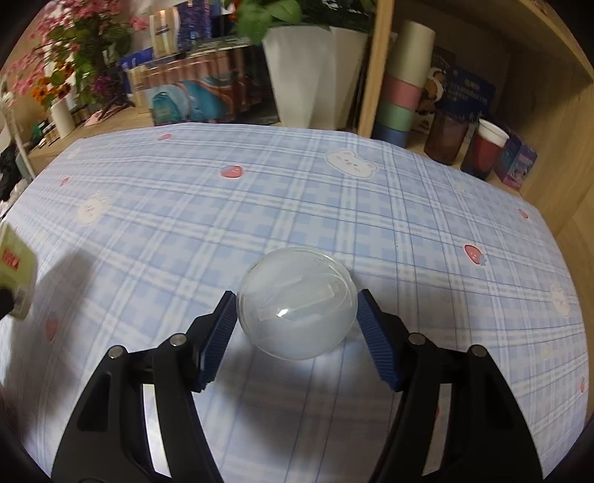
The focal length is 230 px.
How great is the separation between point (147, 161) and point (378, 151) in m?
0.322

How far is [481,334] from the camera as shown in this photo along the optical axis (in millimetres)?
125

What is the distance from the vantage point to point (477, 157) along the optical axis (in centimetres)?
29.8

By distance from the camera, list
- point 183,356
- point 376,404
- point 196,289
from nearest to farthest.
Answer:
point 183,356 < point 376,404 < point 196,289

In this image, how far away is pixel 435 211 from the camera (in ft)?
0.702

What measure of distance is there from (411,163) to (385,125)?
0.287 feet

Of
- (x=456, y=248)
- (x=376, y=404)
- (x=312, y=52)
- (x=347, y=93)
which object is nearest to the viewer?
(x=376, y=404)

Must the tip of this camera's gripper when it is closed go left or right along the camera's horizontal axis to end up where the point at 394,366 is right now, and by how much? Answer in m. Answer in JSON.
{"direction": "right", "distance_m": 0.030}

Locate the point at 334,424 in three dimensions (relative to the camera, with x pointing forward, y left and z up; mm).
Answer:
(94, -20, -102)

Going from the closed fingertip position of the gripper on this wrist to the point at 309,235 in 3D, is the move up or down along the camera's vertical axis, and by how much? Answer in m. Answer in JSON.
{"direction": "up", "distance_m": 0.039}

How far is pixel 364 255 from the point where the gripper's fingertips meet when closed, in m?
0.070

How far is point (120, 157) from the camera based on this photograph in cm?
27.0

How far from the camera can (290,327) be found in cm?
11.1

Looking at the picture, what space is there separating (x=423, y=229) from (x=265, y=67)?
48.1 centimetres

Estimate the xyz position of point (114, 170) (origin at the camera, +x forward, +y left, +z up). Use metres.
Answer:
(0.245, 0.268, 0.099)

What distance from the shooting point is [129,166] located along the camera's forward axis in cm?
24.9

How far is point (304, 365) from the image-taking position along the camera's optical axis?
118mm

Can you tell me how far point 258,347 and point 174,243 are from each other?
0.370ft

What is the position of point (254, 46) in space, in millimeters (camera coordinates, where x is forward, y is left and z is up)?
(346, 90, 401)

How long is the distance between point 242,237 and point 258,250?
1.9 cm

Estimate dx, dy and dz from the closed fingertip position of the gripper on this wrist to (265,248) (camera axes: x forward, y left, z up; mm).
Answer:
(41, 25, 29)

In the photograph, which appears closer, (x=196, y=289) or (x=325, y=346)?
(x=325, y=346)

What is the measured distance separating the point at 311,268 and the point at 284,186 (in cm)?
11.6

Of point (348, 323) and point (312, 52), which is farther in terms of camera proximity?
point (312, 52)

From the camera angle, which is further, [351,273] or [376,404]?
[351,273]

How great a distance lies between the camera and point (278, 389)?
0.107 metres

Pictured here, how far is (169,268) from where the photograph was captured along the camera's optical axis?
0.153 m
